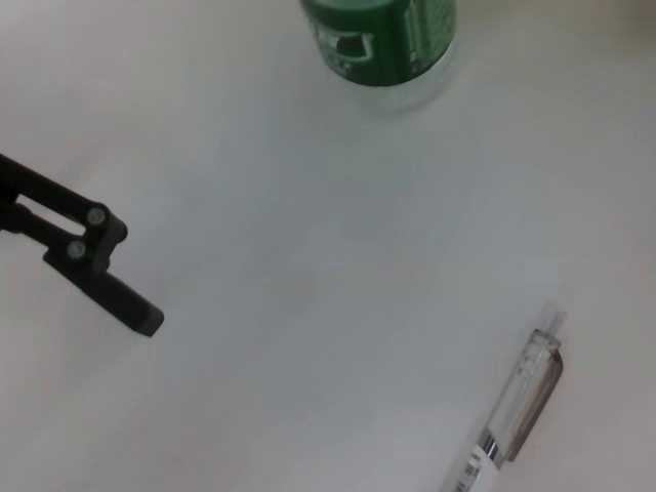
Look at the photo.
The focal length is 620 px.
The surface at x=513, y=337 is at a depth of 0.242 meters.
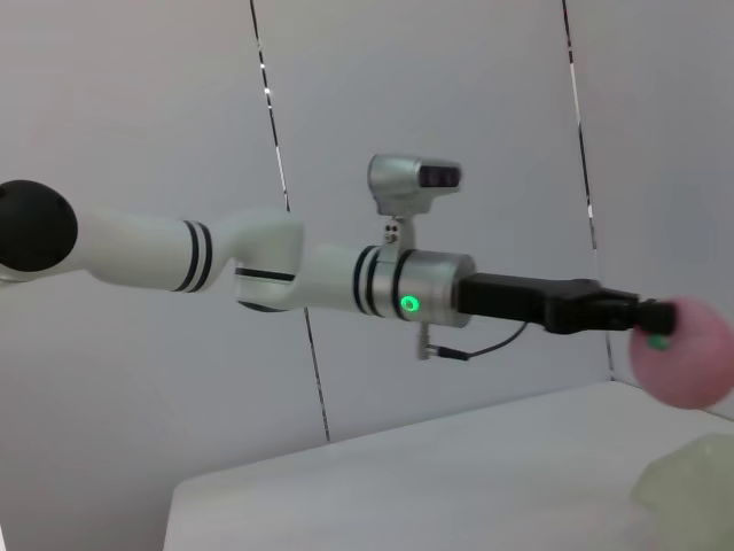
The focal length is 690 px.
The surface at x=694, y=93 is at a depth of 0.709 meters.
